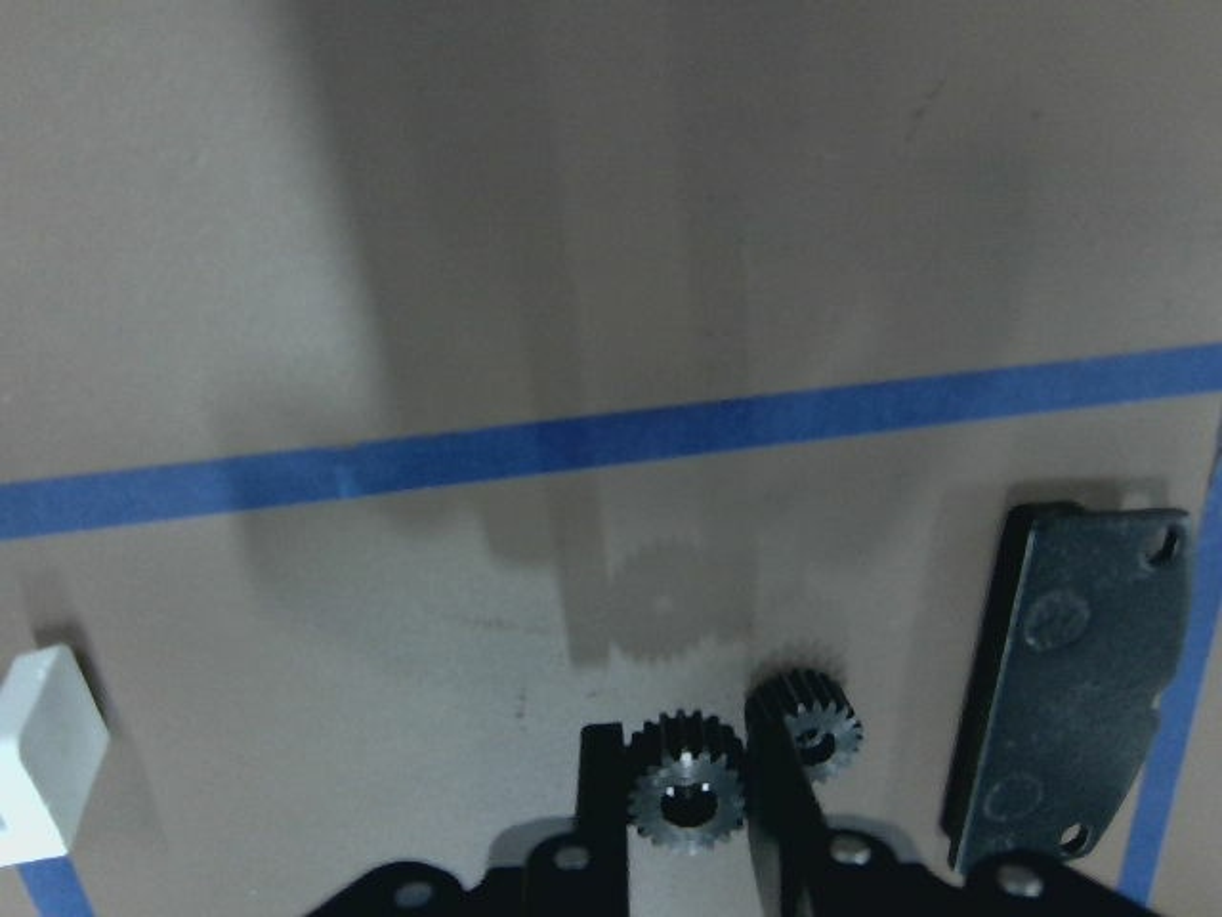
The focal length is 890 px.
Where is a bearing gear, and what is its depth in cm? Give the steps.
Location: (684, 797)
Opposite edges: (686, 713), (686, 851)
Size in the image = 851 - 713 = 138 px
Real size ≈ 2.3 cm
Distance = focal length × real size / size in the image = 890 × 2.3 / 138 = 14.8 cm
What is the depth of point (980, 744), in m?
0.184
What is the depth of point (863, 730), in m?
0.190
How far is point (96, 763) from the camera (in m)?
0.155
